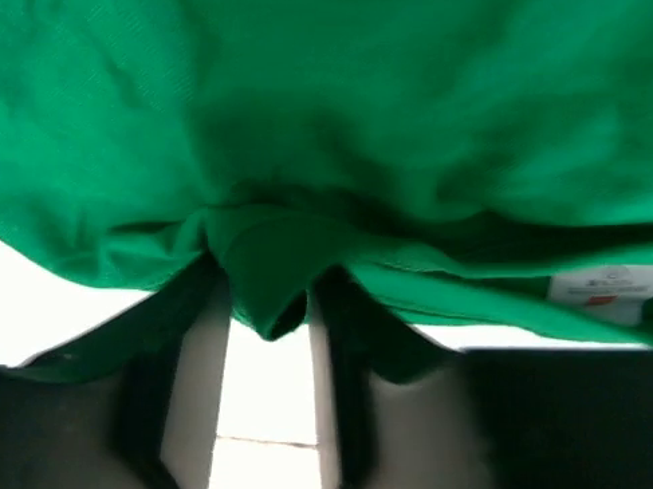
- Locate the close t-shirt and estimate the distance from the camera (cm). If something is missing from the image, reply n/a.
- [294, 73], 10 centimeters
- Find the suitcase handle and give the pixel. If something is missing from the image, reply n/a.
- n/a
